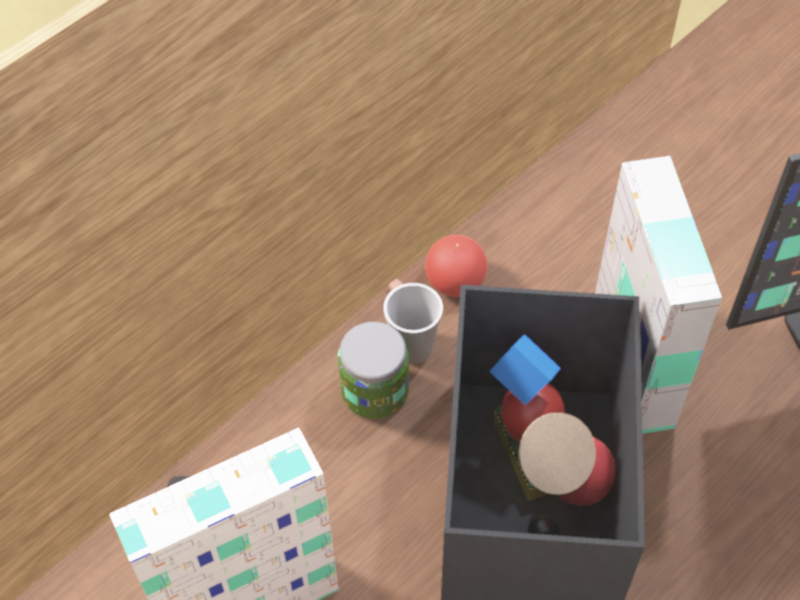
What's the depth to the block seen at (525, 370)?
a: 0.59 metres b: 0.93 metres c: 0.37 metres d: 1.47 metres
d
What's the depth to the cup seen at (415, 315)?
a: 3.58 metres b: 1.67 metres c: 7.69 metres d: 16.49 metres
b
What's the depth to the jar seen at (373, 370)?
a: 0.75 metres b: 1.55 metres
b
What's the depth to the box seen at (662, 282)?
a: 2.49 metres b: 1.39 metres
b
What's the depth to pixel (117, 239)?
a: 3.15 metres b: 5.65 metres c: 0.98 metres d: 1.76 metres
d
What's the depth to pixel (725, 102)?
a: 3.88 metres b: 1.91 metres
b
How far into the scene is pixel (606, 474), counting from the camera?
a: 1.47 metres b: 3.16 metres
a
